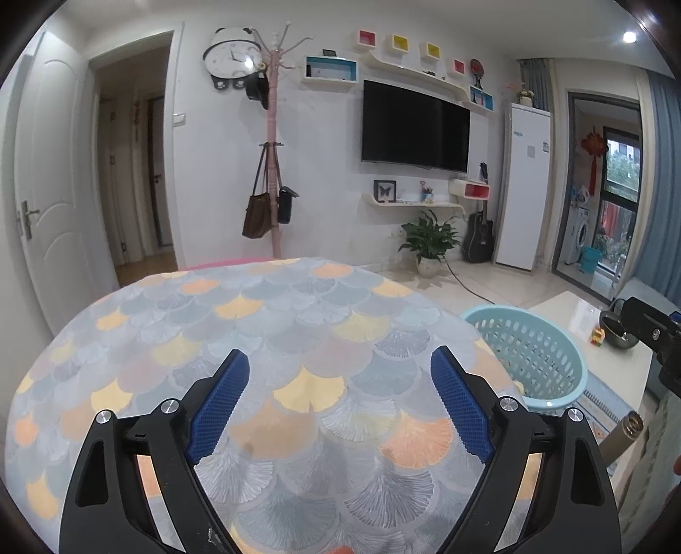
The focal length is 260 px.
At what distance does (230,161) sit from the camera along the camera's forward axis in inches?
56.69

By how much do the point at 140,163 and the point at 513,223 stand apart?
412.5 cm

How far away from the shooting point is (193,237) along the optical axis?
1555mm

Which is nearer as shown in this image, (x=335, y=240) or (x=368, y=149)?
(x=368, y=149)

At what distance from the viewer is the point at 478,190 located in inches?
81.90

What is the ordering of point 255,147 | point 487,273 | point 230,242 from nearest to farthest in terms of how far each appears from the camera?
point 255,147
point 230,242
point 487,273

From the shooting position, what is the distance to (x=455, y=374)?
8.5 centimetres

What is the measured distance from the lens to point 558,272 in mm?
2273

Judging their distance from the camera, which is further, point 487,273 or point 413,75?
point 487,273

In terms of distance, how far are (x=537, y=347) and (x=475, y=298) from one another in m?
1.507

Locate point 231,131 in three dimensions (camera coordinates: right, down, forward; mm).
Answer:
(-687, -958, 1358)

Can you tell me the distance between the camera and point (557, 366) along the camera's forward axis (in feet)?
1.163

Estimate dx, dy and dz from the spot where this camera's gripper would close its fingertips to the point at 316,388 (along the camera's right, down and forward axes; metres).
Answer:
(-0.019, 0.051, 0.068)

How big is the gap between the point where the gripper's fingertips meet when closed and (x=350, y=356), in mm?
106

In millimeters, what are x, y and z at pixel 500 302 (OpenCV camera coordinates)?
(1231, 152, 1748)

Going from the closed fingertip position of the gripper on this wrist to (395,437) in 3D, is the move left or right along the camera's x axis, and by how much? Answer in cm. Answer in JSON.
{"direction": "right", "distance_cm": 3.9}

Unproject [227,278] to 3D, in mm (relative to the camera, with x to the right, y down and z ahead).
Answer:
(-167, -7, 363)

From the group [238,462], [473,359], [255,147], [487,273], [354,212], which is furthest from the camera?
[487,273]

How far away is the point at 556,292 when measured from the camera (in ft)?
6.237

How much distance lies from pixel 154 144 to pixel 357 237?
2.786m

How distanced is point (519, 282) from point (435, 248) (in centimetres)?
100.0

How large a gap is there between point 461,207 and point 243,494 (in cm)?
246.8

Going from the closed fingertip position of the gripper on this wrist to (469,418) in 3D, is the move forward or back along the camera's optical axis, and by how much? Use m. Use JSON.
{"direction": "back", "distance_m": 0.062}

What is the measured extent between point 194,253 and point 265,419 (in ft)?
5.727

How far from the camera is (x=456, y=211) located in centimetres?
221.0

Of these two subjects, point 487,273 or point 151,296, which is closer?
point 151,296

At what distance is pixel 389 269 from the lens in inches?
86.42
